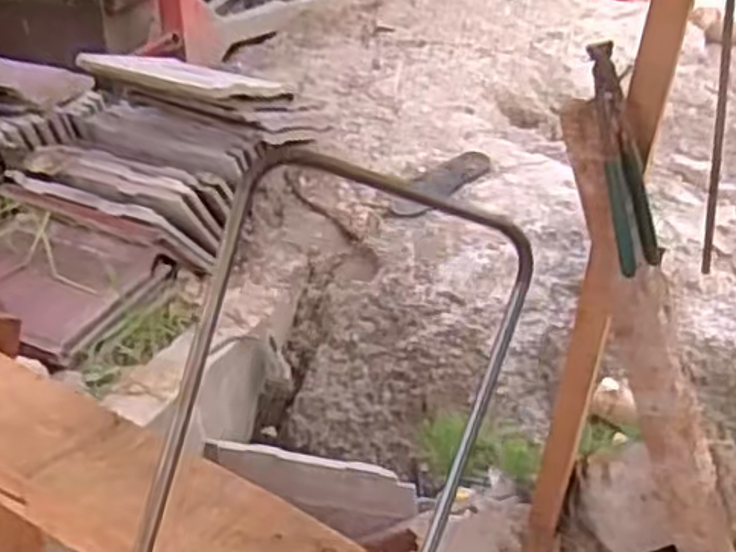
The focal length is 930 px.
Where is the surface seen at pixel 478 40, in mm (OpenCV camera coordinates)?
(295, -632, 2491)

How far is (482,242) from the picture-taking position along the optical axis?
1.80 meters

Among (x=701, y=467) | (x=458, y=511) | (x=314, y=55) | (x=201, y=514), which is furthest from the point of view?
(x=314, y=55)

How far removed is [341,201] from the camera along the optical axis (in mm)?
1892

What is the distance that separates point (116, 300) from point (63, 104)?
514 mm

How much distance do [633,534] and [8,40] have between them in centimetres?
193.8

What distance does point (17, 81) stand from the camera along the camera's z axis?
190.1 cm

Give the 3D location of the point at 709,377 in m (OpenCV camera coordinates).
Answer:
(0.523, 0.156, 1.422)

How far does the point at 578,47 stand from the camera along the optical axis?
2.59m

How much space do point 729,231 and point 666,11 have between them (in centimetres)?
115.8

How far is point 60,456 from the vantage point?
2.773 ft

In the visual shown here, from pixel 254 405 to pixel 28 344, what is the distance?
1.442ft

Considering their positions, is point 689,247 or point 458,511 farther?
point 689,247

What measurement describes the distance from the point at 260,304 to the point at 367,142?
1.635 feet

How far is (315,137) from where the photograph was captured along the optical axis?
1.99 metres

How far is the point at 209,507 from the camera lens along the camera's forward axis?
787 mm

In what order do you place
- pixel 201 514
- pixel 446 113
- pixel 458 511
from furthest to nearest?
pixel 446 113 → pixel 458 511 → pixel 201 514

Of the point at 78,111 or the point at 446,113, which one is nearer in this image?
the point at 78,111

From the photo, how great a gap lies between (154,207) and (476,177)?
2.175 feet

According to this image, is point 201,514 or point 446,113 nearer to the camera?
point 201,514

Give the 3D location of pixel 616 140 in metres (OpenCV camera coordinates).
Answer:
(0.229, -0.124, 0.855)

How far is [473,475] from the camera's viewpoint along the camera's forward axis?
155.0 cm

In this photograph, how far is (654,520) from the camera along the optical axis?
3.861ft
